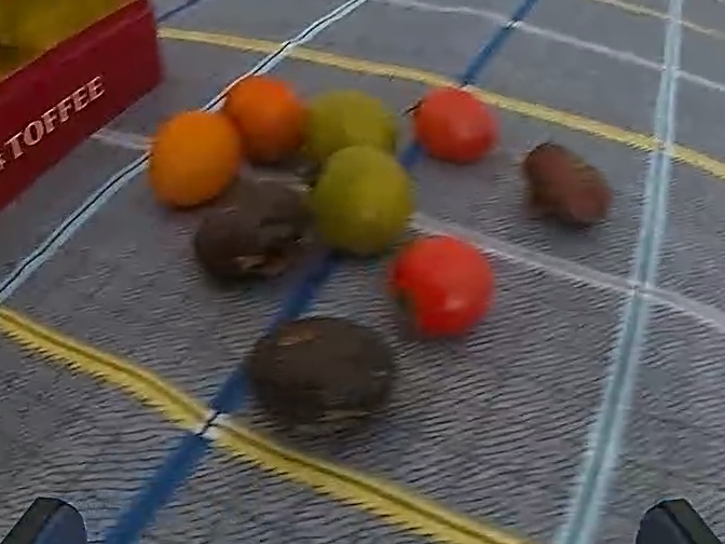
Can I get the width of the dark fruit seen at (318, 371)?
approx. 3.9 cm

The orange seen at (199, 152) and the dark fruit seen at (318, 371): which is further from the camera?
the orange

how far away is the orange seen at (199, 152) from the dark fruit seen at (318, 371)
approx. 10.9 cm

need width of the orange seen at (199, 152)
approx. 3.5 cm

